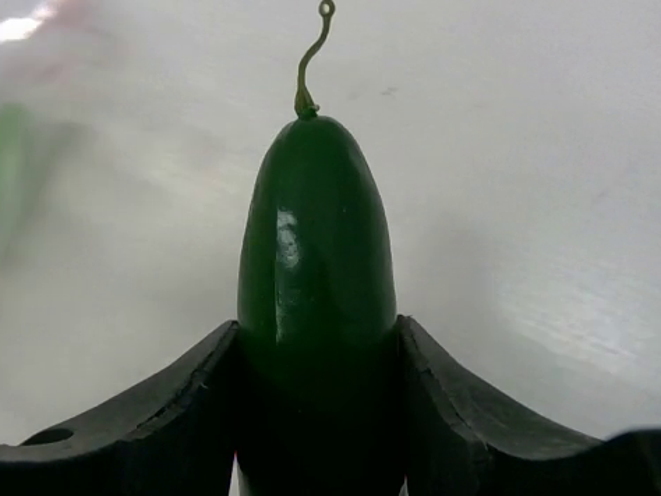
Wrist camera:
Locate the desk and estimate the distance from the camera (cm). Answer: (589, 131), 23.8 cm
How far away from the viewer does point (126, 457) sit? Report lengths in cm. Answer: 6.6 cm
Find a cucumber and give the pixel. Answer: (317, 243)
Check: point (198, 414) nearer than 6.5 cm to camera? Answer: no
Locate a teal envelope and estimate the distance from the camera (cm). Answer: I can't answer that: there isn't a teal envelope in the photo.
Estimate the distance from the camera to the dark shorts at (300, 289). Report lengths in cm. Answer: I can't spot any dark shorts.
